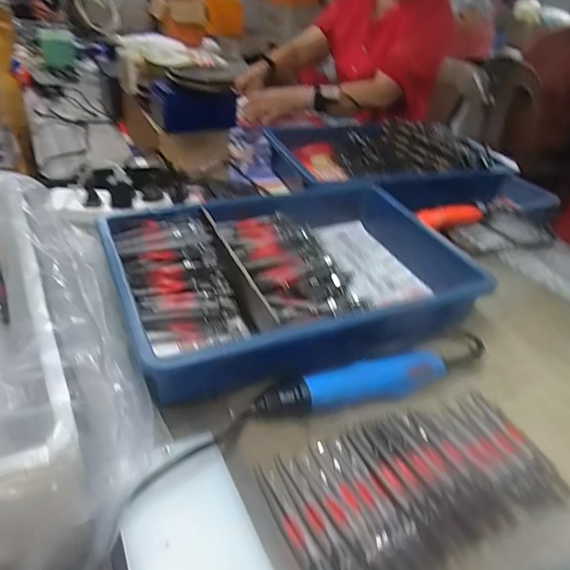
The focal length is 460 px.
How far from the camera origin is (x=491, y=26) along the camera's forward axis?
185.0 centimetres

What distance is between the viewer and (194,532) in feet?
1.131

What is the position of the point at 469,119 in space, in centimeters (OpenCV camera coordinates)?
(77.0, -69.1, 191.3)

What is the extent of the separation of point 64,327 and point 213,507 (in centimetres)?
19.1

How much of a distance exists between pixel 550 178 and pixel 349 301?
6.013ft

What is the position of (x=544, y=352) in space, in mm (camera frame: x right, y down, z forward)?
(331, 86, 584)

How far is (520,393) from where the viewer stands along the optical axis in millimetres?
527

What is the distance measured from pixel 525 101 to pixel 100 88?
1614mm

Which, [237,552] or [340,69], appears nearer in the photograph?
[237,552]

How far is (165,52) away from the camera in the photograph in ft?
2.913

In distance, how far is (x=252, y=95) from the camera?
122.7 cm

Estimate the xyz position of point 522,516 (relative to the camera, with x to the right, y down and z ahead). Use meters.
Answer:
(0.196, 0.192, 0.378)

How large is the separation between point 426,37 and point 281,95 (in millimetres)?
431

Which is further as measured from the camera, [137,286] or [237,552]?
[137,286]

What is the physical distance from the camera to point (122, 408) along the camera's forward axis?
37.3 cm

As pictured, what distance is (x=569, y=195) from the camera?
1932 millimetres

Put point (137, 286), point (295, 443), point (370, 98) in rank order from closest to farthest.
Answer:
point (295, 443) < point (137, 286) < point (370, 98)

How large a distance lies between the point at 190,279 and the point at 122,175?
9.19 inches

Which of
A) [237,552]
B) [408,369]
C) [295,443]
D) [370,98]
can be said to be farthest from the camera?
[370,98]

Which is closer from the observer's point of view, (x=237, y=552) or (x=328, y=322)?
(x=237, y=552)

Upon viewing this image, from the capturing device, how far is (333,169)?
0.979 metres

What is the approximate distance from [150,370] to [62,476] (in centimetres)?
10.5

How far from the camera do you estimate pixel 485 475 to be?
1.341 feet
